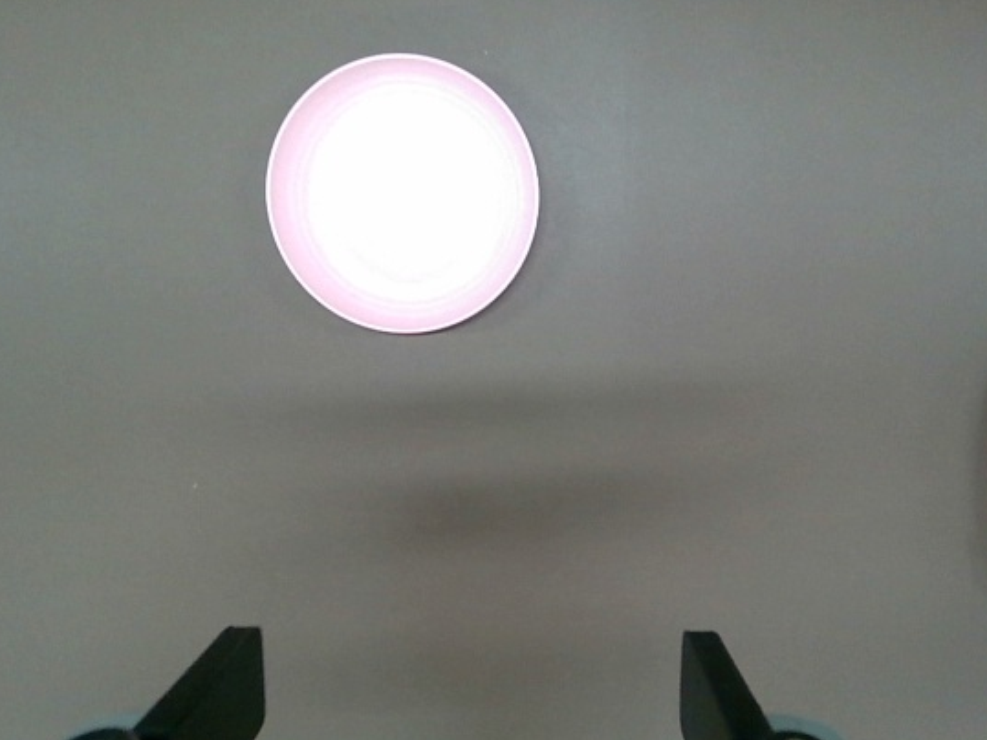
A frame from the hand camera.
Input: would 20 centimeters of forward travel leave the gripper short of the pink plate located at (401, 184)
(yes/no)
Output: Yes.
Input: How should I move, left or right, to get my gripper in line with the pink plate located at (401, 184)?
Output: Left.
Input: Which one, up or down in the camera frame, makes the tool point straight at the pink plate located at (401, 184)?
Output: Up.
